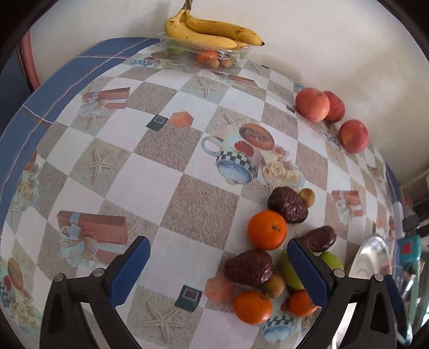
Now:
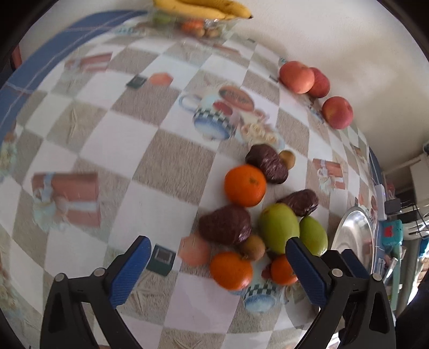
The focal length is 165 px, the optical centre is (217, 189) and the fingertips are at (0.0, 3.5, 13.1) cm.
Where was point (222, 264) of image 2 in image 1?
[245, 301]
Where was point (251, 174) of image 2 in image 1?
[274, 220]
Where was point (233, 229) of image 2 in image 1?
[256, 272]
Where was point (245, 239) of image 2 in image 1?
[267, 280]
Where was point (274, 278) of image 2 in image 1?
[292, 310]
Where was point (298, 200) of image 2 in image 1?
[317, 238]
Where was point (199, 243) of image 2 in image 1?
[223, 283]
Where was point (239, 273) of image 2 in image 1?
[260, 310]
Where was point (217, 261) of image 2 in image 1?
[240, 299]
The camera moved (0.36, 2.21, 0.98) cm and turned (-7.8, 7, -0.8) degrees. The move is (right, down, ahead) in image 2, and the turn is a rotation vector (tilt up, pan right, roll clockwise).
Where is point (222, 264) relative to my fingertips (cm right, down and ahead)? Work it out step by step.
In image 1: (245, 301)
Lens distortion: too large to triangulate
Estimated depth ≈ 11.7 cm
Right of the camera ≈ 0.4 cm
Down from the camera ≈ 5.8 cm
From the fingertips = (right, down, depth) − fingertips = (0.4, 5.8, 11.7) − (0.0, 3.5, 13.1) = (0.4, 2.3, -1.4) cm
Would closing now pinch that exact spot? no
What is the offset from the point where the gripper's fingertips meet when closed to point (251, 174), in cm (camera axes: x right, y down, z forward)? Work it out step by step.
In image 1: (274, 220)
Lens distortion: too large to triangulate
Estimated depth ≈ 14.0 cm
Right of the camera = (x − centre x) × depth ÷ focal length = (251 − 217) × 14.0 ÷ 165 = 2.9 cm
Down from the camera = (y − centre y) × depth ÷ focal length = (174 − 189) × 14.0 ÷ 165 = -1.3 cm
From the fingertips = (right, down, depth) − fingertips = (2.9, -1.3, 14.0) − (0.0, 3.5, 13.1) = (2.9, -4.8, 0.9) cm
Would closing now pinch that exact spot? no
